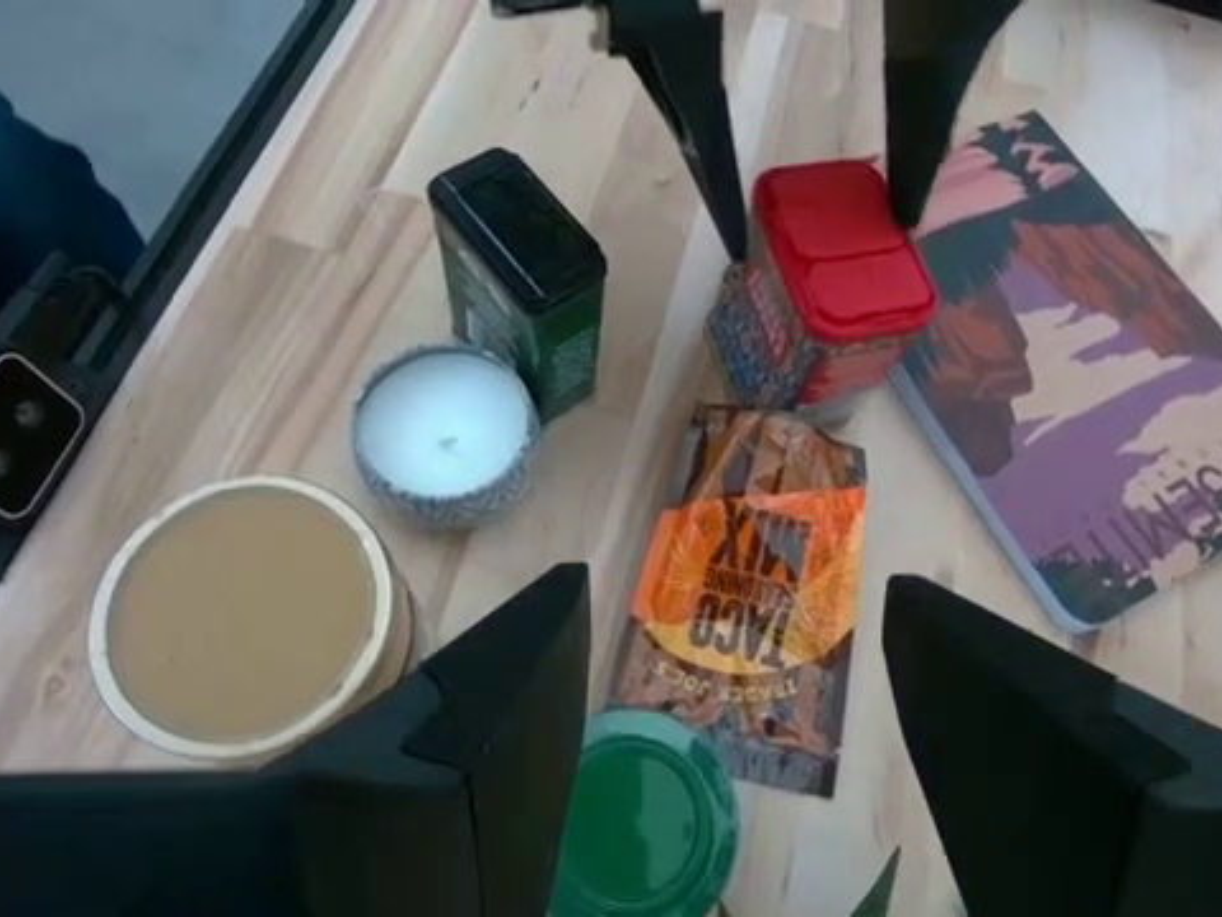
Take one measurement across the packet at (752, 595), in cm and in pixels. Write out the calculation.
Real span ≈ 7.8 cm
Opposite edges: (640, 573), (857, 616)
Span in the image = √((857 - 640)² + (616 - 573)²) = 221 px
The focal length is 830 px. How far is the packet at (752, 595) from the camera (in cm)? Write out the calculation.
Depth = focal length · real span / span in the image = 830 · 7.8 / 221 = 29.3 cm
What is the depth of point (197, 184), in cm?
33.5
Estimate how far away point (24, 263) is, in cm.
58.0
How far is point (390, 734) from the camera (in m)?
0.06
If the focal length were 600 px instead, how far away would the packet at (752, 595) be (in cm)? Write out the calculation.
Depth = focal length · real span / span in the image = 600 · 7.8 / 221 = 21.2 cm
